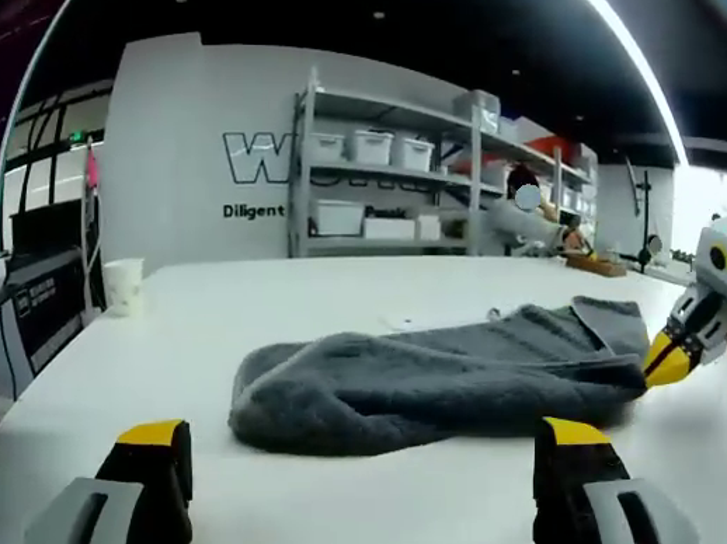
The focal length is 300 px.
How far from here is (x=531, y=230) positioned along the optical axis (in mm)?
1432

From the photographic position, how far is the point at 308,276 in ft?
2.236

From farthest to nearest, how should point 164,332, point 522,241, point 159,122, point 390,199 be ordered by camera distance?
point 390,199, point 159,122, point 522,241, point 164,332

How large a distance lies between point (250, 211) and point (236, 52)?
1.552 metres

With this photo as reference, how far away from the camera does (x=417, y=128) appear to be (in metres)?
2.725

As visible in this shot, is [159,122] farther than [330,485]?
Yes

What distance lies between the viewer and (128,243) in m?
1.855

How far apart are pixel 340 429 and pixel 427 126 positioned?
298.5 cm

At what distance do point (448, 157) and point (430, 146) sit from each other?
922 mm

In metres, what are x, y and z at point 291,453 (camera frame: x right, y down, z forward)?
(-0.046, 0.115, 0.159)

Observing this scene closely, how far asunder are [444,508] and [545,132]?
5.276 meters

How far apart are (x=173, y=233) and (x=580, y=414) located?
102.99 inches

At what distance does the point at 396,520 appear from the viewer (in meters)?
0.112

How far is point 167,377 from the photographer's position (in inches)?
8.81

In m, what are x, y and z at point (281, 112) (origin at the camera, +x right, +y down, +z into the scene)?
(-0.718, -1.423, 2.302)

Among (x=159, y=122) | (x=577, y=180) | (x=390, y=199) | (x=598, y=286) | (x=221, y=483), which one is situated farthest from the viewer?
(x=577, y=180)

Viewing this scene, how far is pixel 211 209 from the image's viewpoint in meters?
2.217

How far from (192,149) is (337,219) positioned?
1382 mm

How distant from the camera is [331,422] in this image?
0.166 m

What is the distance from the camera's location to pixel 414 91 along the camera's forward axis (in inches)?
109.31

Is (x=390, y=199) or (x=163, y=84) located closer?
(x=163, y=84)

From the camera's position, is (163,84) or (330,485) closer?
(330,485)

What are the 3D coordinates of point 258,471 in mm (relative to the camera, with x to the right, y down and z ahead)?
(-63, 118, 140)
